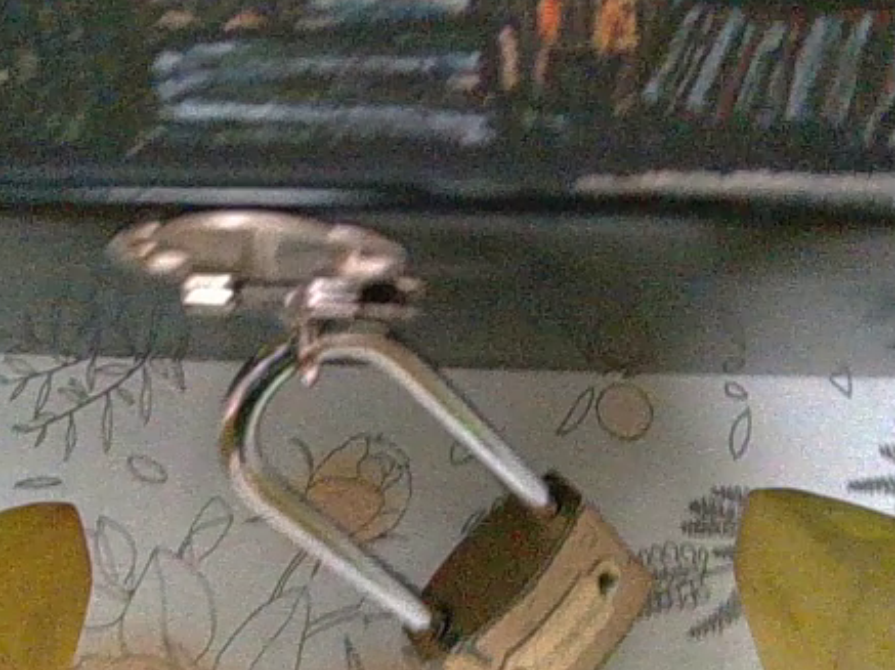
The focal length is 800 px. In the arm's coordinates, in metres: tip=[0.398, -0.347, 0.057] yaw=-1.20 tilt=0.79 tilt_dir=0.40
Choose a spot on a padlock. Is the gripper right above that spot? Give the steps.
Padlock: pixel (537, 605)
Spot straight below the gripper: (417, 534)
Gap right in the picture ≈ 0.016 m
Gap up in the picture ≈ -0.008 m
Picture right, in the arm's axes = (cos(yaw), sin(yaw)) = (cos(-1.20), sin(-1.20)) = (0.362, -0.932)
Picture up, in the arm's axes = (-sin(yaw), cos(yaw)) = (0.932, 0.362)
Move = gap right × picture right + gap up × picture up = 0.016 × (0.362, -0.932) + (-0.008) × (0.932, 0.362) = (-0.002, -0.018) m
Goal = tip + move = (0.398, -0.347) + (-0.002, -0.018) = (0.396, -0.365) m
Distance to move = √((-0.002)² + (-0.018)²) = 0.018 m
Lined up (within 0.02 m)? 0.018 < 0.02, so yes
